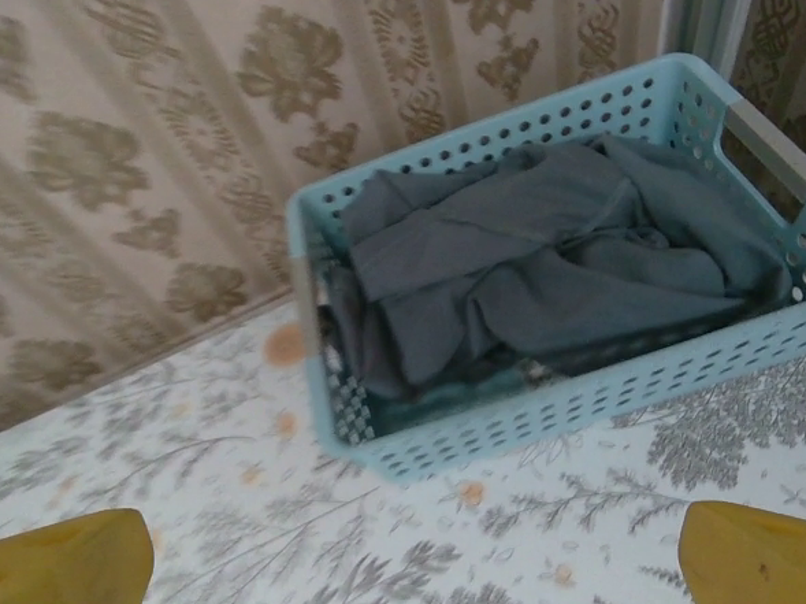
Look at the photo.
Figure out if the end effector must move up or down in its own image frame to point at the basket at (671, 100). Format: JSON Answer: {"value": "up"}
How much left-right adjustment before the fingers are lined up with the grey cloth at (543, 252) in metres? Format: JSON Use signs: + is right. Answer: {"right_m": 0.079}
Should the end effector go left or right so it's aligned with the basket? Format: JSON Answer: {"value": "right"}
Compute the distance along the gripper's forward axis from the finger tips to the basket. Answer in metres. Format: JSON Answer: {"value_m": 0.323}
